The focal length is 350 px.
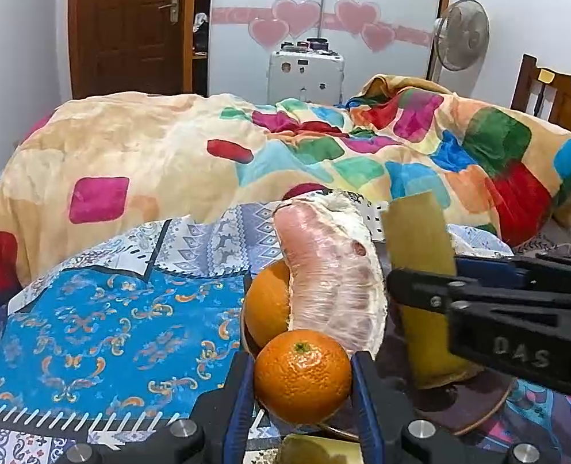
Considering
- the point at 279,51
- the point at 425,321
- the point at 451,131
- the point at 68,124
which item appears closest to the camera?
the point at 425,321

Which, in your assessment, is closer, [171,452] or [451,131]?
[171,452]

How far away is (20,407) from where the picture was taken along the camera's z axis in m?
0.162

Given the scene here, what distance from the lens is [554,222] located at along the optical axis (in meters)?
0.622

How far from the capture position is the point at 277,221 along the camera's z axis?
197mm

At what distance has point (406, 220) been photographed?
0.181m

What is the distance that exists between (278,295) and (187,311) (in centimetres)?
9.0

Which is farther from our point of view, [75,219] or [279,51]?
[279,51]

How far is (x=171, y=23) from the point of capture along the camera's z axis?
2.045 metres

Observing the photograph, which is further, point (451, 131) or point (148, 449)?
point (451, 131)

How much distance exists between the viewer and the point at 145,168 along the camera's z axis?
50.4 cm

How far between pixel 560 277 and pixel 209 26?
2.000 meters

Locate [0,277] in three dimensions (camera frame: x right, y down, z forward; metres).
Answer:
(-0.455, 0.055, 0.423)

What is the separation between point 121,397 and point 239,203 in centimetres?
29.6

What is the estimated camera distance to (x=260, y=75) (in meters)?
1.859

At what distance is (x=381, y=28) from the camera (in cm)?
180.6

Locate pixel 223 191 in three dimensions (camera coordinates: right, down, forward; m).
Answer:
(-0.086, -0.057, 0.492)

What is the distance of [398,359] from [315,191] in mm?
268

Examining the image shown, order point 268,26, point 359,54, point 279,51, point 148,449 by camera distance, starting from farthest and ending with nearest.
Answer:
point 359,54, point 268,26, point 279,51, point 148,449

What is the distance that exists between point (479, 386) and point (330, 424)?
10.3 cm

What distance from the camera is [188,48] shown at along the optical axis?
1.681 meters

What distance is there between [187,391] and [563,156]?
0.706 metres

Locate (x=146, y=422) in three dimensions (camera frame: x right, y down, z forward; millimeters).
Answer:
(-81, 106, 169)
